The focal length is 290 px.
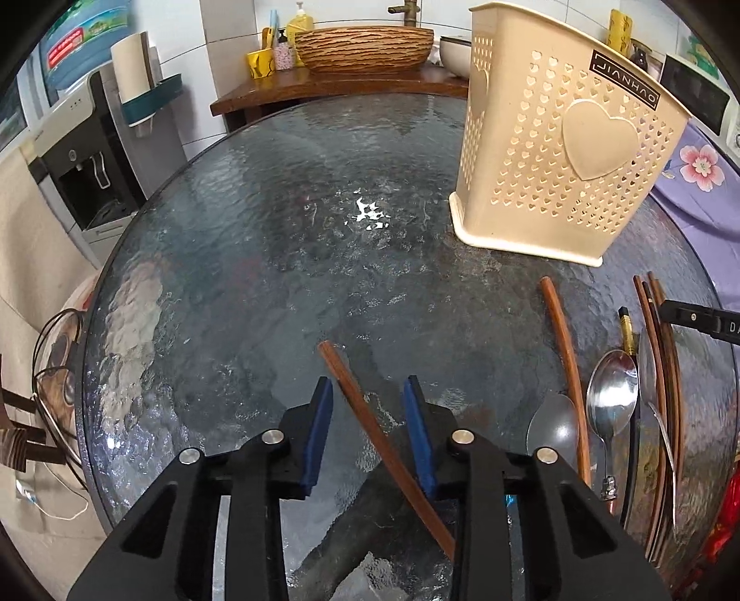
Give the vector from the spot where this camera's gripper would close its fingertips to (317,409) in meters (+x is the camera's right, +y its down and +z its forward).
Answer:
(-0.017, -0.001, -0.039)

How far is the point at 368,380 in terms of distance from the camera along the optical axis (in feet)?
0.44

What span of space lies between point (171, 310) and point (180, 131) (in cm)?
81.2

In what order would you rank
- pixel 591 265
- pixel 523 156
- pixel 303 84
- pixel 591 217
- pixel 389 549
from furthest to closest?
1. pixel 303 84
2. pixel 591 265
3. pixel 591 217
4. pixel 523 156
5. pixel 389 549

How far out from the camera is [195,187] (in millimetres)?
241

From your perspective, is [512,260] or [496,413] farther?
[512,260]

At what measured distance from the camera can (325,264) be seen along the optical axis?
175mm

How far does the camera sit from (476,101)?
4.82 inches

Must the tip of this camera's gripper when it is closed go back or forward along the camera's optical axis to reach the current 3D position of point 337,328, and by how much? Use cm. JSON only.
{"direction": "forward", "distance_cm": 2.0}

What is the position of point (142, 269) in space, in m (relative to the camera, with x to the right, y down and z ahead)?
(-0.190, -0.035, 0.180)

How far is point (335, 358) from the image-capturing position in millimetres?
141

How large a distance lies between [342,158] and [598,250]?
0.811 ft

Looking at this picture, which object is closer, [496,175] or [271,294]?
[496,175]

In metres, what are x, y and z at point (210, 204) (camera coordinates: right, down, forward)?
(-0.147, -0.099, 0.220)

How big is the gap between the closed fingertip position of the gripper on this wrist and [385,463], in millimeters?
37

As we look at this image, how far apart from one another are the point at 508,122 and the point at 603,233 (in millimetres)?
117

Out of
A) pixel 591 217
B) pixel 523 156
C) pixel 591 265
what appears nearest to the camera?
pixel 523 156

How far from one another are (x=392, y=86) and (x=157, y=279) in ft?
2.08

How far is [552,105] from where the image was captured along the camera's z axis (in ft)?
0.29

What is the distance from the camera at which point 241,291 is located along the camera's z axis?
6.49 inches

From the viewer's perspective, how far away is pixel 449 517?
98mm

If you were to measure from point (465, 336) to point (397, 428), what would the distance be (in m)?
0.06

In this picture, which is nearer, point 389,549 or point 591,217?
point 389,549

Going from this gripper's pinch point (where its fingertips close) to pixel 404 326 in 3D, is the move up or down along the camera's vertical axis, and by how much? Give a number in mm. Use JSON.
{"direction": "up", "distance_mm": 27}

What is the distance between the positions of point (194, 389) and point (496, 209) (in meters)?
0.20

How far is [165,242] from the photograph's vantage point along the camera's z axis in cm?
19.5

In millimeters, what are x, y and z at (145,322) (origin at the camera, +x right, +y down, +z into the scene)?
(-156, 8, 152)
